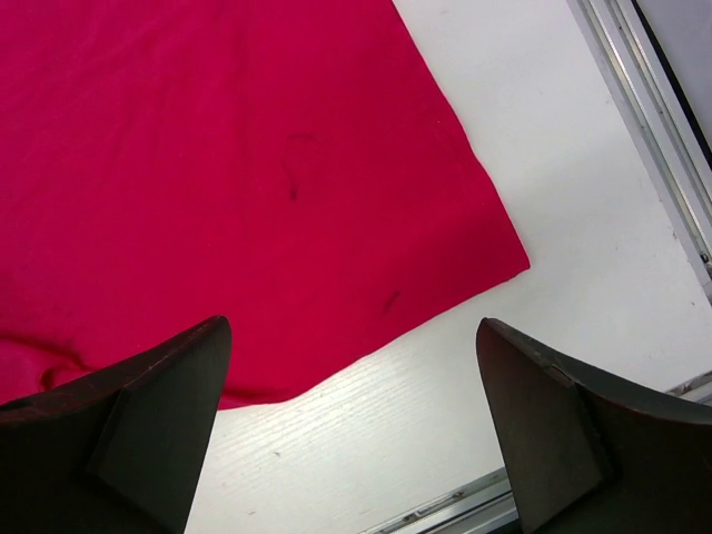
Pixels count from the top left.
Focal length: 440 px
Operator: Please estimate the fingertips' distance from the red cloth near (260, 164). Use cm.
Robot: The red cloth is 23.3 centimetres away.
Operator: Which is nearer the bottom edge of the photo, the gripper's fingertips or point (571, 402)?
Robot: Point (571, 402) is nearer the bottom of the photo than the gripper's fingertips.
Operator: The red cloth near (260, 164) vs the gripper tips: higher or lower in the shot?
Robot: The red cloth near (260, 164) is higher in the shot.
